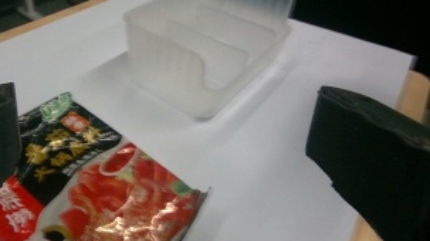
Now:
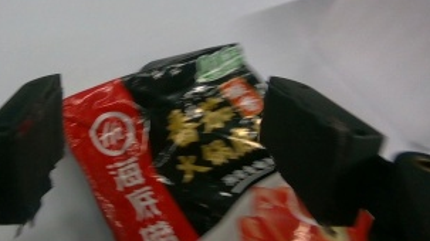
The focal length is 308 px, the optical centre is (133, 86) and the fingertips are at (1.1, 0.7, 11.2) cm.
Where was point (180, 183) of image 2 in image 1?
[36, 184]
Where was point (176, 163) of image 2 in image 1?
[33, 174]
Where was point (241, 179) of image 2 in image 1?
[72, 167]
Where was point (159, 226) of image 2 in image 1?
[20, 211]
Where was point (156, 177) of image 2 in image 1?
[20, 186]
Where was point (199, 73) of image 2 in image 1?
[44, 115]
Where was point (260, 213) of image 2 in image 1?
[82, 180]
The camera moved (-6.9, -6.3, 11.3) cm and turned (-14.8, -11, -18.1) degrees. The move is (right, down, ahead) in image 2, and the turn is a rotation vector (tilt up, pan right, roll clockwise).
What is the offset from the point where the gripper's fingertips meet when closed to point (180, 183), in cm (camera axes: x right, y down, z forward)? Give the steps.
Match in image 1: (36, 184)
Lens distortion: small
Without the rotation = (36, 184) rotated by (14.8, 11, 18.1) degrees = (88, 77)
Parallax in y = 77 - 183 = -106 px
Pixels from centre = 77 - 86 = -9 px
Depth = (focal length × move down - pixels from centre × move ahead) / parallax = (308 × (-6.3) - (-9) × 11.3) / (-106) = (-1940.4 - (-101.7)) / (-106) = -1838.7 / (-106) = 17.3 cm
Right of the camera = (x - centre x) × depth / focal length = (180 - 133) × 17.3 / 308 = 2.6 cm
Down from the camera = (y - centre y) × depth / focal length = (183 - 86) × 17.3 / 308 = 5.4 cm
Offset = (right, down, depth) - fingertips = (2.6, 5.4, 17.3) - (1.1, 0.7, 11.2) = (1.5, 4.7, 6.1) cm
Between the fingers? no
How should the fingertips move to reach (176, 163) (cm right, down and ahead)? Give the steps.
Match in image 1: (33, 174)
Lens distortion: small
Without the rotation = (33, 174) rotated by (14.8, 11, 18.1) degrees = (88, 68)
Parallax in y = 68 - 163 = -95 px
Pixels from centre = 68 - 86 = -18 px
Depth = (focal length × move down - pixels from centre × move ahead) / parallax = (308 × (-6.3) - (-18) × 11.3) / (-95) = (-1940.4 - (-203.4)) / (-95) = -1737 / (-95) = 18.3 cm
Right of the camera = (x - centre x) × depth / focal length = (176 - 133) × 18.3 / 308 = 2.6 cm
Down from the camera = (y - centre y) × depth / focal length = (163 - 86) × 18.3 / 308 = 4.6 cm
Offset = (right, down, depth) - fingertips = (2.6, 4.6, 18.3) - (1.1, 0.7, 11.2) = (1.5, 3.9, 7.1) cm
Between the fingers? no
